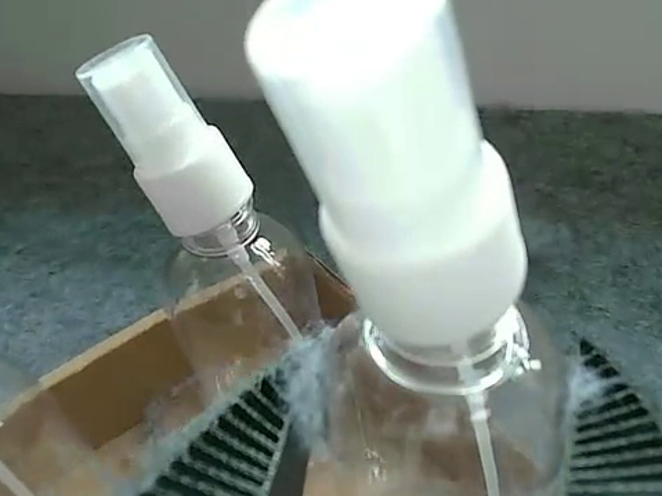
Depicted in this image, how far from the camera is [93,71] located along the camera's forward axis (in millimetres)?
130

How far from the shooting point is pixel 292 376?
11.4 cm

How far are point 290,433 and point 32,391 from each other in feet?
0.26

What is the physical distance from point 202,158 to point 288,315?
5.4cm

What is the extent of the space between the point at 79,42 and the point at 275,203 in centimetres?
19.0

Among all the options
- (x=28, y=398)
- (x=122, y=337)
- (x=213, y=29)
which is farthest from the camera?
(x=213, y=29)

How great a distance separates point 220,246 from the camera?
0.501 feet

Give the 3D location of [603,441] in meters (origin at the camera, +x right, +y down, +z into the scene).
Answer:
(0.041, 0.029, 0.091)

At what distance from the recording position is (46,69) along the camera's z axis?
42.9 cm

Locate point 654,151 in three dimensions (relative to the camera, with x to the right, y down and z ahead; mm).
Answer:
(167, -50, 318)

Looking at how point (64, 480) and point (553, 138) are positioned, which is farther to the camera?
point (553, 138)

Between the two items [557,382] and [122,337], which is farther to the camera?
[122,337]

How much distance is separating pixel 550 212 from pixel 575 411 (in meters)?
0.21

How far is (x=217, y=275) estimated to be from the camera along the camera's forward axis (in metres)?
0.16

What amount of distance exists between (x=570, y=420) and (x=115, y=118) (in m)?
0.10

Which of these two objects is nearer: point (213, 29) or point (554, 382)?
point (554, 382)

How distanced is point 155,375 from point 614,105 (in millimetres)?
284

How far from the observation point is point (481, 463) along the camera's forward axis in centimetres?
10.3

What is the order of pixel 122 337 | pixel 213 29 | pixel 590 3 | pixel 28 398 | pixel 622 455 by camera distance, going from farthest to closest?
pixel 213 29 > pixel 590 3 > pixel 122 337 > pixel 28 398 > pixel 622 455

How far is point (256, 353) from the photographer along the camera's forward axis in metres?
0.17

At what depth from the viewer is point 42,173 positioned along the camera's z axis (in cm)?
36.9

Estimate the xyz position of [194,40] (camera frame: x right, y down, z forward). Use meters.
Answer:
(-0.083, -0.126, 0.388)

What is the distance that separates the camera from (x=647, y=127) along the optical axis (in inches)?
13.11
